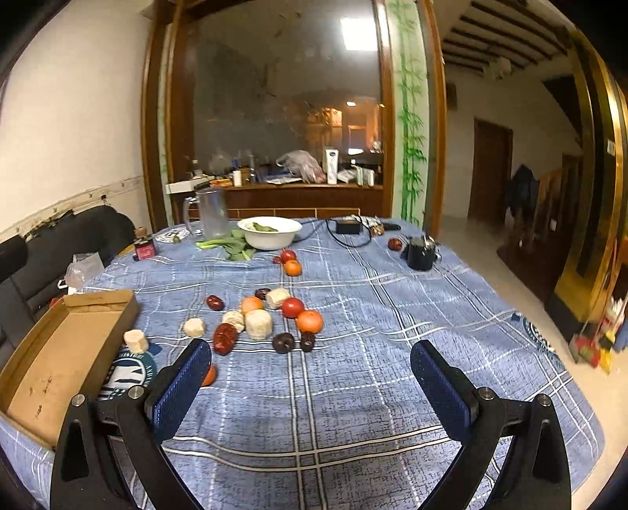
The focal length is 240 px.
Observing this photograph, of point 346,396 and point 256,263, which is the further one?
point 256,263

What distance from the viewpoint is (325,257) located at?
52.3 centimetres

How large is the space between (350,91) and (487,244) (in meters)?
3.094

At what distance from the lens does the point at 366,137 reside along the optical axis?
3.502 feet

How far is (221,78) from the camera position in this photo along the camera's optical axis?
1012mm

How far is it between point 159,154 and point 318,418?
178.5 cm

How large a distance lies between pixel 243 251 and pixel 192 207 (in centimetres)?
96.9

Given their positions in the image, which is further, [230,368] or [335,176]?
[335,176]

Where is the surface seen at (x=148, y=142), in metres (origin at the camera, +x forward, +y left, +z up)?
(1.168, 1.076, 0.853)

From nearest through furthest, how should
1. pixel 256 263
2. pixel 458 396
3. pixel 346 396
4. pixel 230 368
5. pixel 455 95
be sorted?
pixel 458 396 < pixel 346 396 < pixel 230 368 < pixel 256 263 < pixel 455 95

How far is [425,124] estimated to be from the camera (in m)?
0.950

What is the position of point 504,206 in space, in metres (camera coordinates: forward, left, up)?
(3.447, -3.772, 1.251)

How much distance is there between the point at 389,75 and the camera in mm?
776

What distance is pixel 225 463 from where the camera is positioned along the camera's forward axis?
145 millimetres

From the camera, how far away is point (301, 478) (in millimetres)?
140

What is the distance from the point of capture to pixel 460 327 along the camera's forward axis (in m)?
0.293

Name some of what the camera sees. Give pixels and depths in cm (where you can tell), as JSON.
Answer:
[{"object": "bowl", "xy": [271, 232]}, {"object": "dark cup", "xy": [420, 255], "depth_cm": 45.0}]

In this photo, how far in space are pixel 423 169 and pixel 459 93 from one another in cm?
384.6
